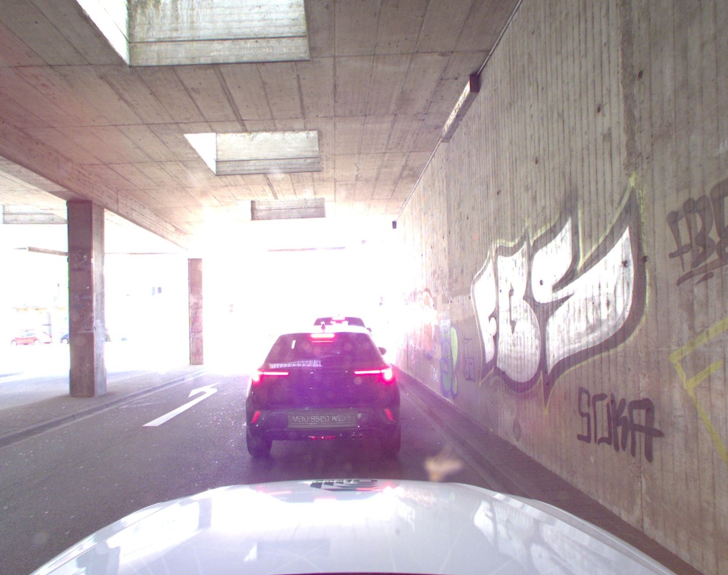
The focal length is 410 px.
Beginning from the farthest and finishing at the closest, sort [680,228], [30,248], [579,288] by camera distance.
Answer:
[30,248] → [579,288] → [680,228]

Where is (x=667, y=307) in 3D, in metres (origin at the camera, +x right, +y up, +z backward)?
(1.87, -0.14, -2.68)

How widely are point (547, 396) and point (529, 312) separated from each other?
89cm

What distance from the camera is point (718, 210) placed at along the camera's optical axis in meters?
2.37

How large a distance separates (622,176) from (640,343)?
3.87 ft

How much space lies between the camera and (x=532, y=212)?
14.6ft

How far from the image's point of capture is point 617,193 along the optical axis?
3.15 metres

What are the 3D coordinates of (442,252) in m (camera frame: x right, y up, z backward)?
(1.45, 0.62, -7.96)

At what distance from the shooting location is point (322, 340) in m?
4.88

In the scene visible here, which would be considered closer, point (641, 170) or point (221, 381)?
point (641, 170)

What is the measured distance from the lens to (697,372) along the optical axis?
245 cm

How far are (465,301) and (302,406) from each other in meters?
3.38

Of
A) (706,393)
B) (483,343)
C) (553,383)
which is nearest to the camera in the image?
(706,393)

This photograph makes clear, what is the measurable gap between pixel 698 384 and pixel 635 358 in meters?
0.49

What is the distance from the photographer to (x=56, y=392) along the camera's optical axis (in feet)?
30.3

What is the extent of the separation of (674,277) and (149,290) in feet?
169

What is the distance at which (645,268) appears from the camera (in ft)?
9.41

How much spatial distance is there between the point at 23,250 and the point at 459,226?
18.1 m

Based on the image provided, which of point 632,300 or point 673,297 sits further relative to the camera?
point 632,300

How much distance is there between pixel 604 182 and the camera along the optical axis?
3328mm

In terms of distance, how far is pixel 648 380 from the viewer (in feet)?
9.20

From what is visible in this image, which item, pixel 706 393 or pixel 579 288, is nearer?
pixel 706 393

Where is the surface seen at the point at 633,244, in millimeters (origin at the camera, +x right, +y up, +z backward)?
(1821, 273, -2960)
